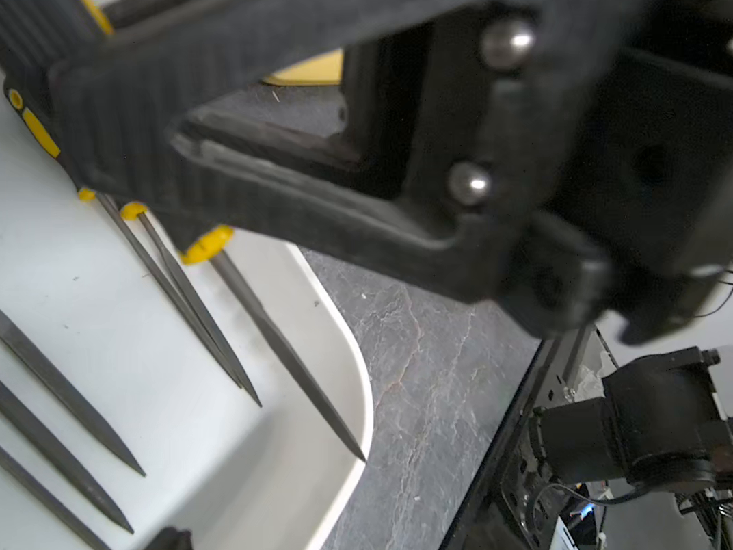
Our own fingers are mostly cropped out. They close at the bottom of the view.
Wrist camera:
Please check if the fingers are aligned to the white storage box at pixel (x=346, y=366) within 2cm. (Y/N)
N.

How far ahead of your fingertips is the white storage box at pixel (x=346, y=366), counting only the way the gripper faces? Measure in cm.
That'd be 12cm.

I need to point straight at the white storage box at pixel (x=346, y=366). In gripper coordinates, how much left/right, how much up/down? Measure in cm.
Go 1cm to the right and 4cm down.

